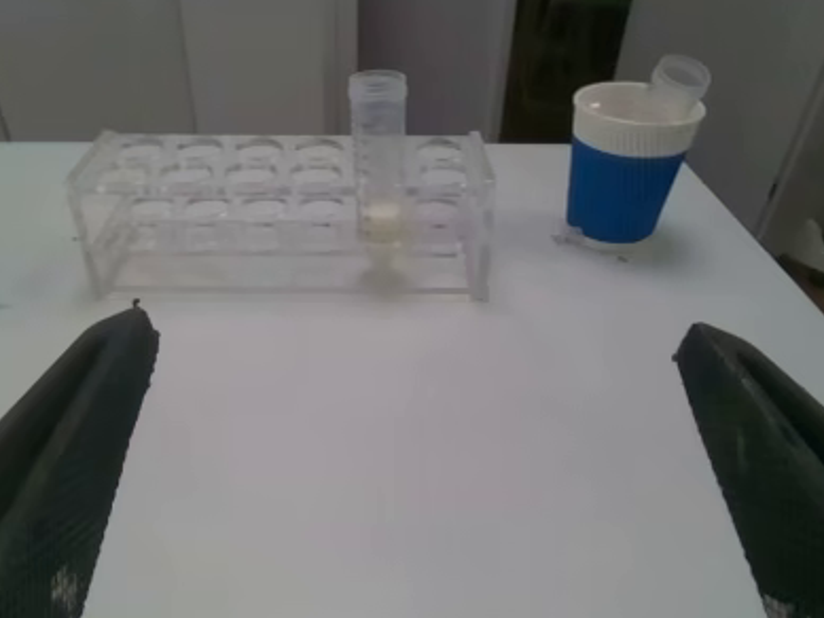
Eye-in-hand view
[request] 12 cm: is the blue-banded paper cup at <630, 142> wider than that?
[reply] no
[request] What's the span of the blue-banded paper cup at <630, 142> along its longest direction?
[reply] 104 mm
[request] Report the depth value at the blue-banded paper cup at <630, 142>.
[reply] 405 mm
